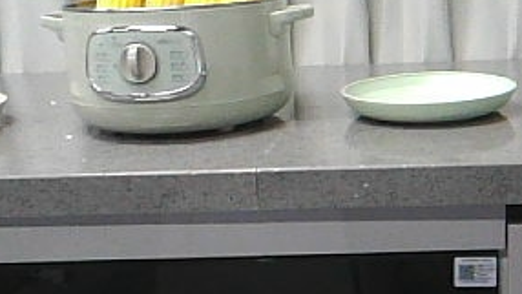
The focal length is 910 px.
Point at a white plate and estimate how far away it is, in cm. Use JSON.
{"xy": [371, 99], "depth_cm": 104.3}
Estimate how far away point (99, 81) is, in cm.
91.0
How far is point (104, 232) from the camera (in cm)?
85.2
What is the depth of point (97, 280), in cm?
87.0
